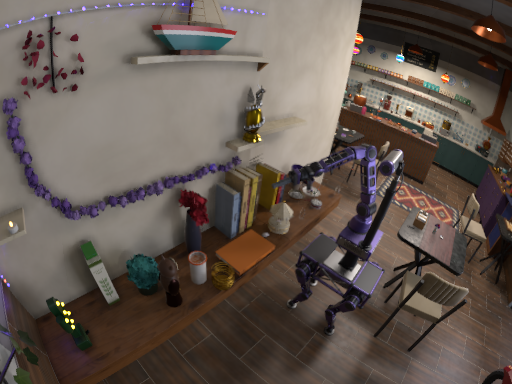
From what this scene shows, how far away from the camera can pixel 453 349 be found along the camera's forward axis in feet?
5.08

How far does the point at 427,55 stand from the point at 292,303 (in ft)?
24.19

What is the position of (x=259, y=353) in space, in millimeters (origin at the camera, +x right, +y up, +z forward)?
(27, -1226, 1623)

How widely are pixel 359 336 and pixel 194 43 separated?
232.8 centimetres

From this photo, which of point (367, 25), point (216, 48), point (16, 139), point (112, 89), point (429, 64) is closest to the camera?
point (16, 139)

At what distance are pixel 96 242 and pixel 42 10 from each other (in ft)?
2.91

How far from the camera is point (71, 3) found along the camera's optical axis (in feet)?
1.42

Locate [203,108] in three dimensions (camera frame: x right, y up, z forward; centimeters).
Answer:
(-22.8, 36.3, 102.9)

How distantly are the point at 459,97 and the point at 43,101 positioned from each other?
7957 millimetres

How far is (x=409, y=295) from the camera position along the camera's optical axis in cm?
146.8

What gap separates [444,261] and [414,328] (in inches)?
30.89

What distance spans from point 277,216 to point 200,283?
0.57m

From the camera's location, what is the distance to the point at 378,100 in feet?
22.21

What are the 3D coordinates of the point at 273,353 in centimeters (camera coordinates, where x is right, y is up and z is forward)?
(13.4, -123.5, 163.2)

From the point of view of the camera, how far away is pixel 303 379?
4.772ft

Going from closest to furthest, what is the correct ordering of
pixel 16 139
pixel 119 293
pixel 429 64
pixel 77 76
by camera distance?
pixel 16 139 < pixel 77 76 < pixel 119 293 < pixel 429 64

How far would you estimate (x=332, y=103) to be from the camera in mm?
2222

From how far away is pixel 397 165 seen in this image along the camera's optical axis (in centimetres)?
107.8

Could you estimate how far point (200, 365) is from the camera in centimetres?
147.8

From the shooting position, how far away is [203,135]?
1103mm

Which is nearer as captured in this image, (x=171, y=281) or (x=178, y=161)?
(x=171, y=281)

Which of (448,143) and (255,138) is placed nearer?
(255,138)

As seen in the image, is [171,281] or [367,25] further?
[367,25]
